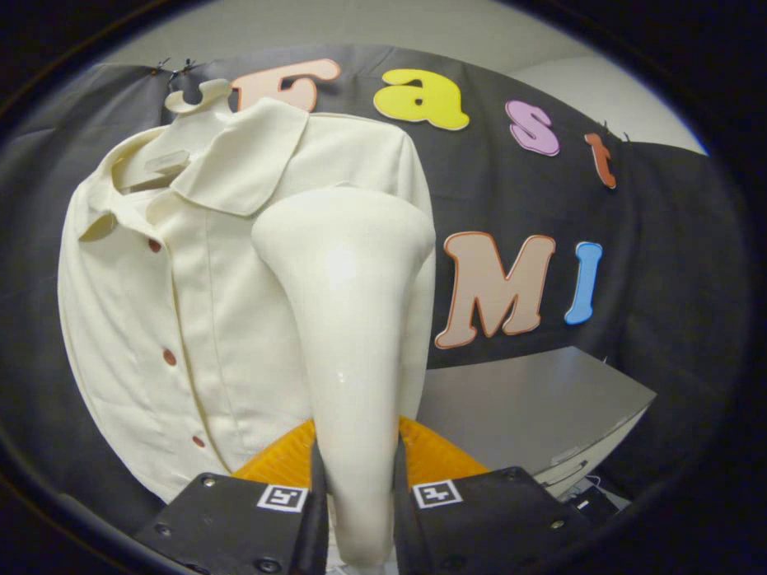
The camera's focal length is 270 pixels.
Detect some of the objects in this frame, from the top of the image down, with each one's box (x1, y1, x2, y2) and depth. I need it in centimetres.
white button jacket: [58, 98, 435, 503]; 17.0 cm
yellow letter: [435, 231, 555, 349]; 60.9 cm
blue letter: [564, 241, 603, 325]; 60.3 cm
gray box: [417, 347, 655, 482]; 32.5 cm

